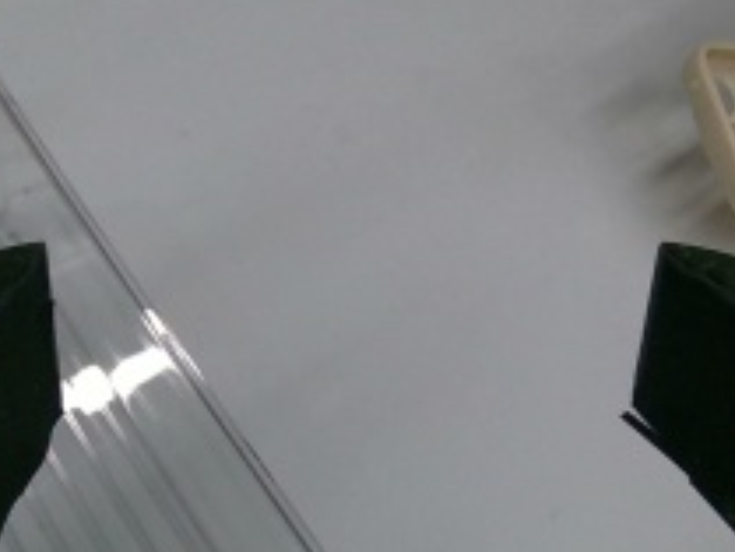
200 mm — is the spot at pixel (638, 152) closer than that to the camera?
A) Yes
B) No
B) No
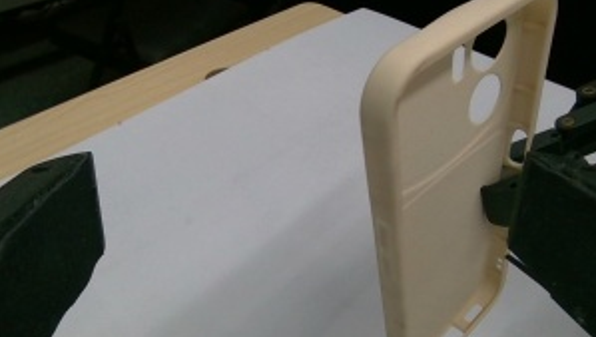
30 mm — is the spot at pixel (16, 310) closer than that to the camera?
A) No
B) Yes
A) No
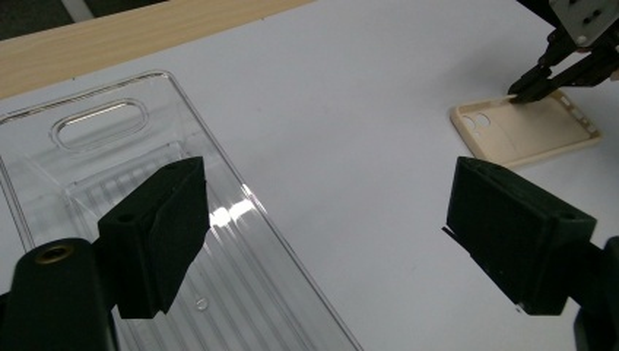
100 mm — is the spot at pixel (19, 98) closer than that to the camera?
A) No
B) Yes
A) No
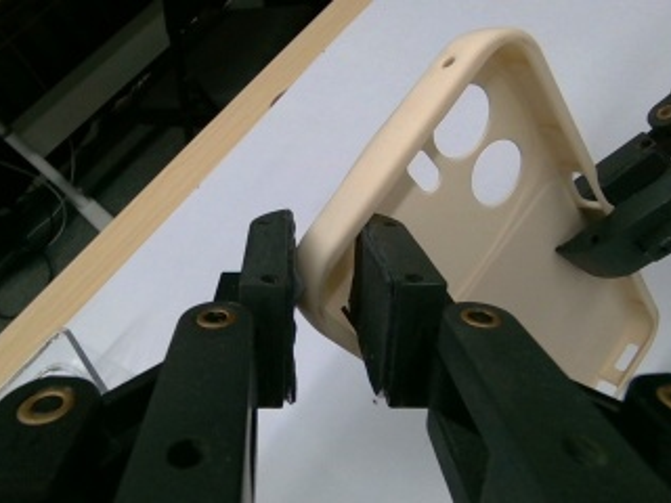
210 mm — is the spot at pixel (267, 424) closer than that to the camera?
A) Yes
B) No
B) No
